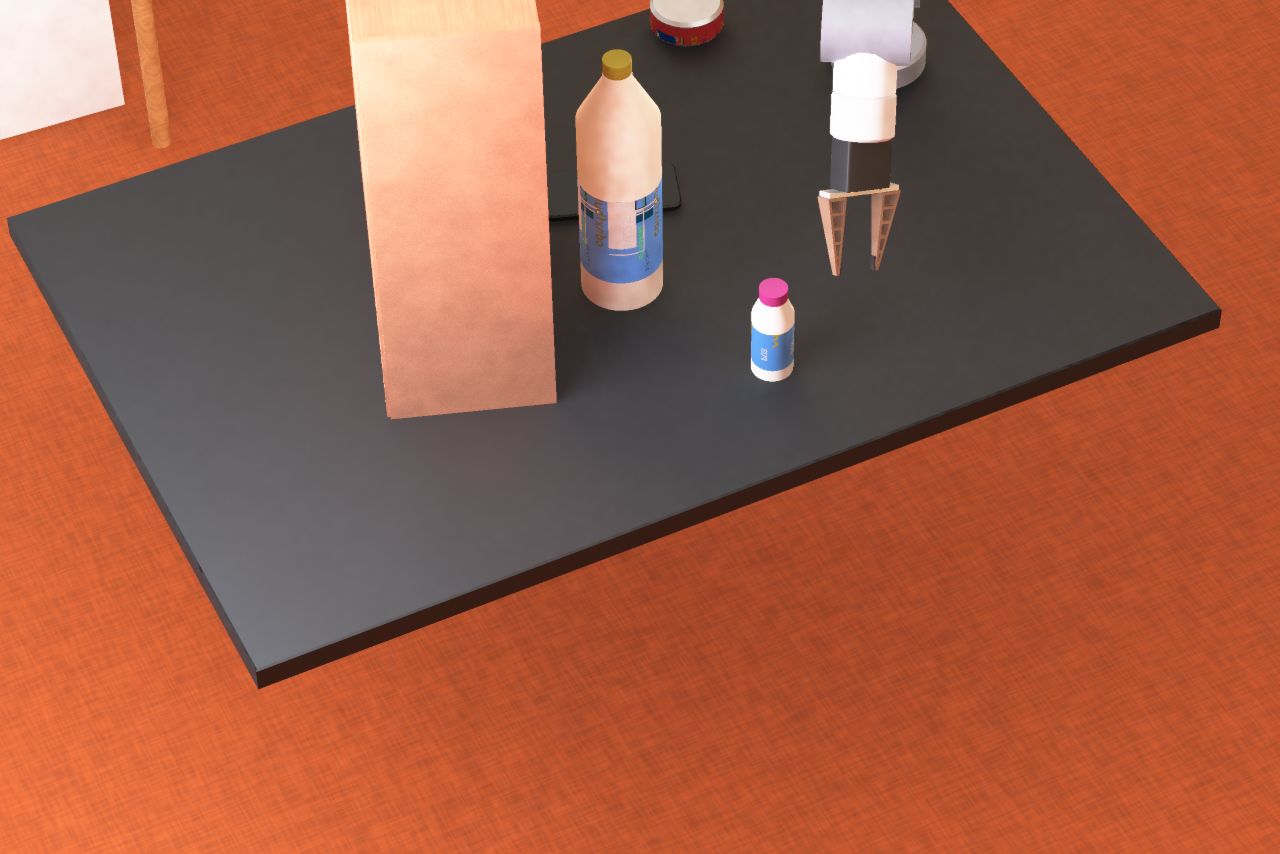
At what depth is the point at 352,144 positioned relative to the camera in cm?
394.5

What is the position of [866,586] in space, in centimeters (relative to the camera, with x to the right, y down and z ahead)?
(28.9, 20.4, 450.6)

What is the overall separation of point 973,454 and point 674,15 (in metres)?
0.900

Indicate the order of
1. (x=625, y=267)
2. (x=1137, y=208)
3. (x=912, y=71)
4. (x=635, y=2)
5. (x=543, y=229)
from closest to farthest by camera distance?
(x=543, y=229) < (x=625, y=267) < (x=912, y=71) < (x=1137, y=208) < (x=635, y=2)

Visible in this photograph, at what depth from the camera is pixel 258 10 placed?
5.329 m

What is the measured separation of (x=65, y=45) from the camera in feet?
16.601

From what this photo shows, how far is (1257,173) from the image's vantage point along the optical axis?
5.043 meters

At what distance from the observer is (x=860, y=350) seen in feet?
12.161

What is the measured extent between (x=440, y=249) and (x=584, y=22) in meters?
1.869

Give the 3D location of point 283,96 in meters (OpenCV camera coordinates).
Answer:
(-0.525, -0.486, 5.190)

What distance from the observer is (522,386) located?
3.635 metres

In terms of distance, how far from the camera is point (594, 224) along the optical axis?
367.6 cm

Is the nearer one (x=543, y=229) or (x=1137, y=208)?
(x=543, y=229)

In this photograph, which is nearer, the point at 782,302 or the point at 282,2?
the point at 782,302

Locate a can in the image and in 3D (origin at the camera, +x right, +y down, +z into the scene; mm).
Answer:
(686,20), at (53, -465, 4034)

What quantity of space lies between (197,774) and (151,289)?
2.540 feet

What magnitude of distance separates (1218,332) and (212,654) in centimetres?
144.3

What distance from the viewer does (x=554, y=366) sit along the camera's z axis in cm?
362.0
